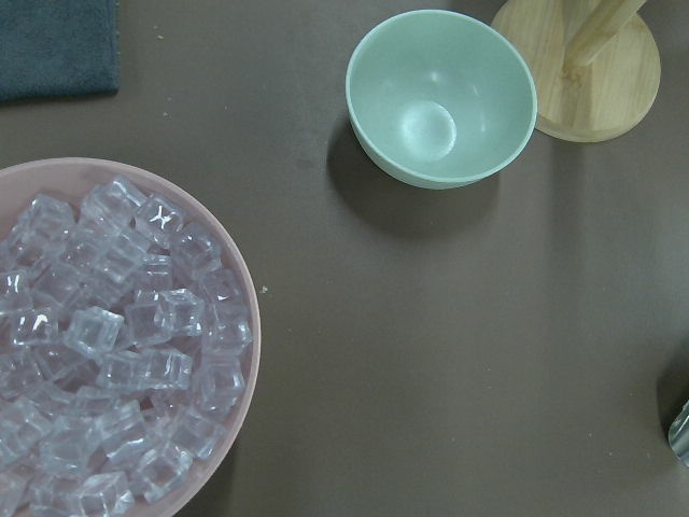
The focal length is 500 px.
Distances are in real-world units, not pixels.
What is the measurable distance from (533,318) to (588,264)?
0.063 meters

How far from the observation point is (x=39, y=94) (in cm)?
36.9

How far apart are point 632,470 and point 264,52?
41.5 cm

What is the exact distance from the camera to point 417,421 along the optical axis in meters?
0.343

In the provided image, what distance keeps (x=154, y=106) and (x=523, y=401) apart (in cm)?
35.0

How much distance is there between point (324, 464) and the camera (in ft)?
1.085

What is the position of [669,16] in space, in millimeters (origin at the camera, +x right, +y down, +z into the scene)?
(292, -217, 447)

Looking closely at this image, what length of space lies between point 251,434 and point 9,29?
0.352 metres

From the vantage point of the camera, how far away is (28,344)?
282mm

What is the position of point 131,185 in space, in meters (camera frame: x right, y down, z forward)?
(-0.117, -0.039, 0.273)

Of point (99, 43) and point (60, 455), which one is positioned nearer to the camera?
point (60, 455)

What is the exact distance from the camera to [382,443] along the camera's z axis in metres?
0.337

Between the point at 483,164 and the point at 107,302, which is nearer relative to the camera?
the point at 107,302

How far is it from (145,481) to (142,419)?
36 mm

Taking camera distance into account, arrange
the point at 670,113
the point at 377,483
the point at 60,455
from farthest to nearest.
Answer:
the point at 670,113 → the point at 377,483 → the point at 60,455

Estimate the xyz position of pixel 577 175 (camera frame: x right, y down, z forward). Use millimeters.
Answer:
(186, -66, 400)

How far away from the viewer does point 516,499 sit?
0.336 meters

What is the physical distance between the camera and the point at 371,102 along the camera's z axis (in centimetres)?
37.2

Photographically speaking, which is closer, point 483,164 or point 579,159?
point 483,164

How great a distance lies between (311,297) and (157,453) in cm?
14.0

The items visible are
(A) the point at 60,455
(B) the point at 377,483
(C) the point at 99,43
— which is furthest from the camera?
(C) the point at 99,43

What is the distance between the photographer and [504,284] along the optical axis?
1.220ft

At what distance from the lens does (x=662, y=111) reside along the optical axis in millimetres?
421
